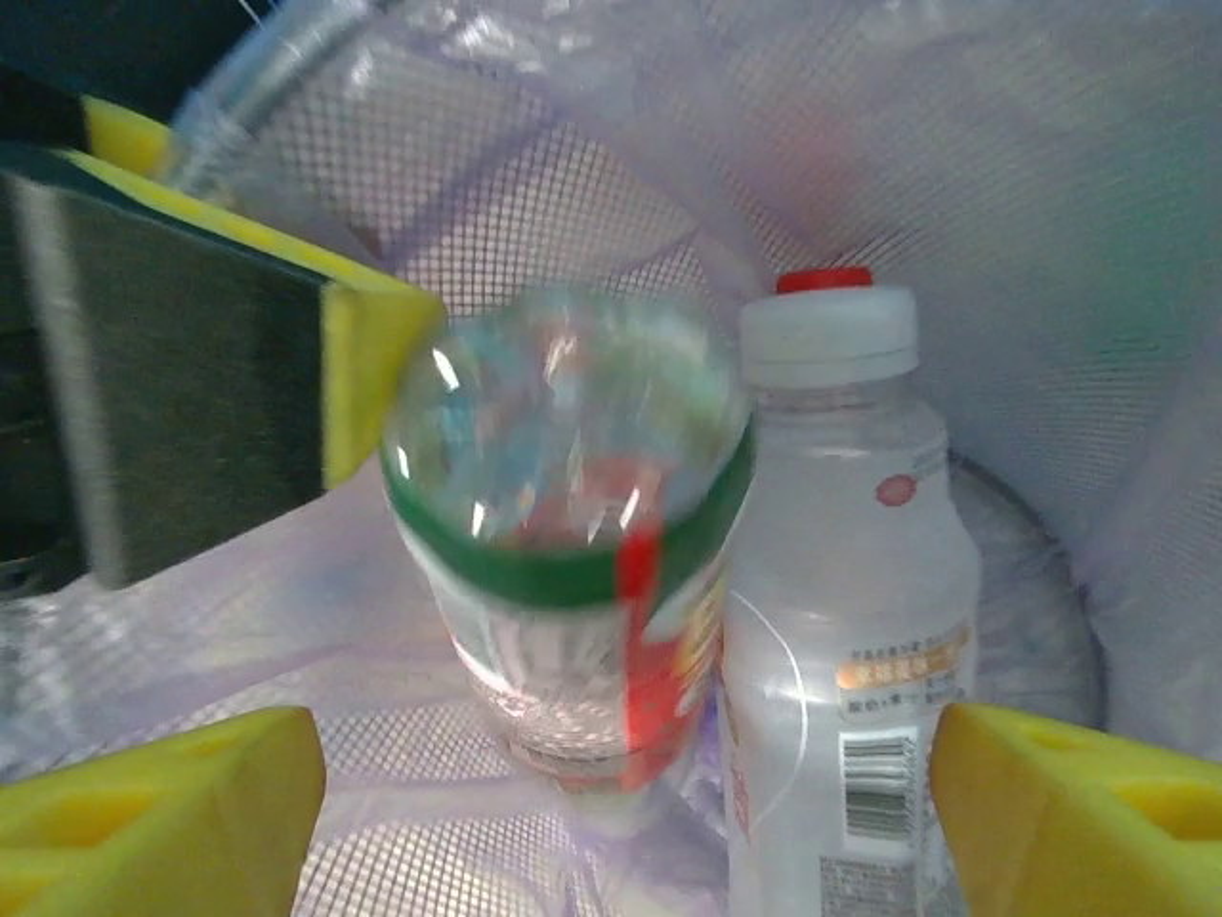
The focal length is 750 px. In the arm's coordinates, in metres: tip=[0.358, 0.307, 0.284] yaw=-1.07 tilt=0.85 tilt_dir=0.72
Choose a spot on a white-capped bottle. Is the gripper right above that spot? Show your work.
White-capped bottle: pixel (854, 574)
Spot straight below the gripper: (725, 747)
Error right in the image ≈ 0.034 m
Error up in the image ≈ 0.035 m
Image right, in the arm's axes = (cos(yaw), sin(yaw)) = (cos(-1.07), sin(-1.07)) = (0.480, -0.877)
Image up, in the arm's axes = (-sin(yaw), cos(yaw)) = (0.877, 0.480)
Move = error right * image right + error up * image up = 0.034 * (0.480, -0.877) + 0.035 * (0.877, 0.480) = (0.047, -0.013) m
Target = tip + move = (0.358, 0.307) + (0.047, -0.013) = (0.405, 0.294) m
Distance to move = sqrt(0.047^2 + (-0.013)^2) = 0.049 m
Lined up (within 0.02 m)? 0.049 >= 0.02, so no
